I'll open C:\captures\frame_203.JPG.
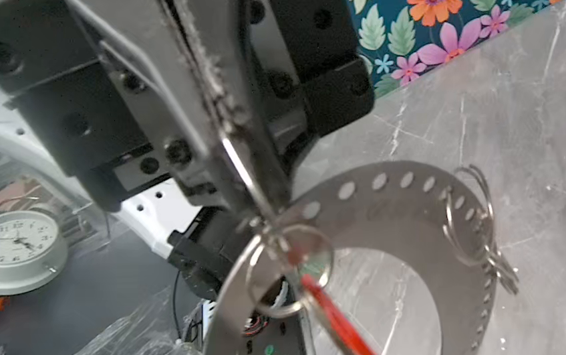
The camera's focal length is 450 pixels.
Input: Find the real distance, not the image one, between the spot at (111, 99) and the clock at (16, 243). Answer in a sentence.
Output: Going straight from the spot at (111, 99) to the clock at (16, 243) covers 0.721 m.
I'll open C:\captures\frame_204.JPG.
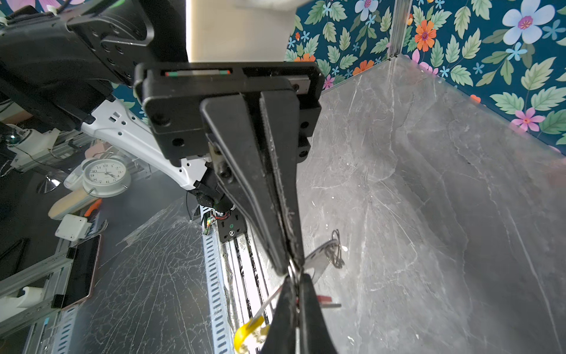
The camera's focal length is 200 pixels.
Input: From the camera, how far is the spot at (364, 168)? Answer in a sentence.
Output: The depth of the spot at (364, 168) is 0.536 m.
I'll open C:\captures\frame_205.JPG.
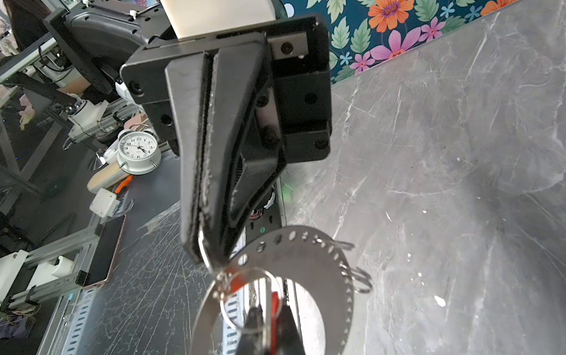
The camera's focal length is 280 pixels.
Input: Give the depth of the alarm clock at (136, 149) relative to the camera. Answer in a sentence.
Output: The alarm clock at (136, 149) is at a depth of 0.761 m.
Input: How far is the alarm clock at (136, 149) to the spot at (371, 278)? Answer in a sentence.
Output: The estimated distance from the spot at (371, 278) to the alarm clock at (136, 149) is 0.666 m.
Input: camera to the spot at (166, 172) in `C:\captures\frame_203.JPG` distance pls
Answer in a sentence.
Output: Looking through the camera, the spot at (166, 172) in `C:\captures\frame_203.JPG` is about 0.169 m away.
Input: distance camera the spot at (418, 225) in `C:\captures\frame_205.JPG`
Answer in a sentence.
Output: The camera is separated from the spot at (418, 225) in `C:\captures\frame_205.JPG` by 0.437 m.
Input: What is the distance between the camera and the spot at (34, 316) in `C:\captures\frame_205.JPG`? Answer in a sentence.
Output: Along the camera's viewing axis, the spot at (34, 316) in `C:\captures\frame_205.JPG` is 0.677 m out.
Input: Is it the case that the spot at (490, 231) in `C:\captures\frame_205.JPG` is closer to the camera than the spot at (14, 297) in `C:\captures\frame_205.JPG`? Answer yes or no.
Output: yes
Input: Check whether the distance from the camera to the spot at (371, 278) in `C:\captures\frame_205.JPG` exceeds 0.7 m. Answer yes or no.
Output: no
